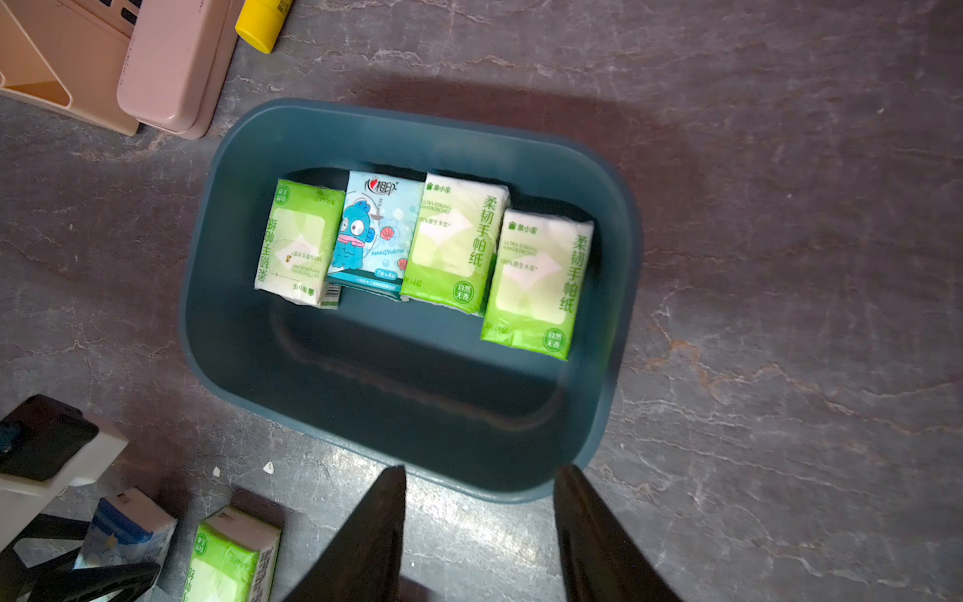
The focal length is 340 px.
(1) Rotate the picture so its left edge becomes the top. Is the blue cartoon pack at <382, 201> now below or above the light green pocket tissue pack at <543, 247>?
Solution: above
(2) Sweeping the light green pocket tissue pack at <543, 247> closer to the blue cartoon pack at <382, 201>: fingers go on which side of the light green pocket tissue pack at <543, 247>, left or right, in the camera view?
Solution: right
